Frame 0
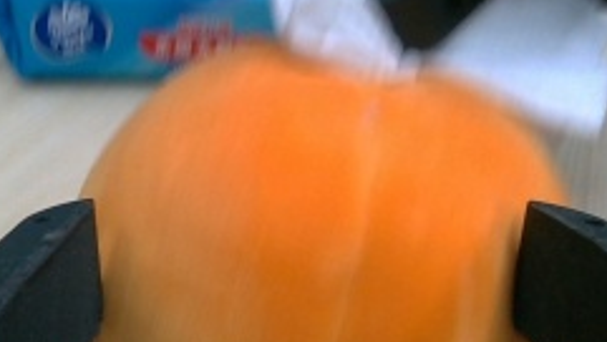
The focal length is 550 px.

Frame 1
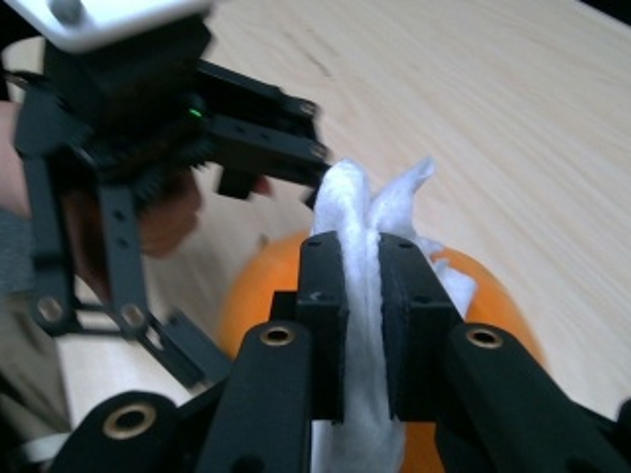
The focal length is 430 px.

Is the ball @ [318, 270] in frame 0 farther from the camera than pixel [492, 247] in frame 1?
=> no
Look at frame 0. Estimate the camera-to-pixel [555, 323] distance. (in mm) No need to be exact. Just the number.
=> 87
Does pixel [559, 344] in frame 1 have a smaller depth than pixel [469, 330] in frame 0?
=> no
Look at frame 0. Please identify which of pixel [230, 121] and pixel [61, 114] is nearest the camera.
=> pixel [230, 121]
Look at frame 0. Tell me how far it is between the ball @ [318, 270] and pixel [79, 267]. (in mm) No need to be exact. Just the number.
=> 40
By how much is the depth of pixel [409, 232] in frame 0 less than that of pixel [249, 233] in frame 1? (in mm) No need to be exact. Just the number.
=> 182
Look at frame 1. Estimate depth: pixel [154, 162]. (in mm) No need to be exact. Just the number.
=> 154
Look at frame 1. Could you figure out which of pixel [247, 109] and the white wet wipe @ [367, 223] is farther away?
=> pixel [247, 109]
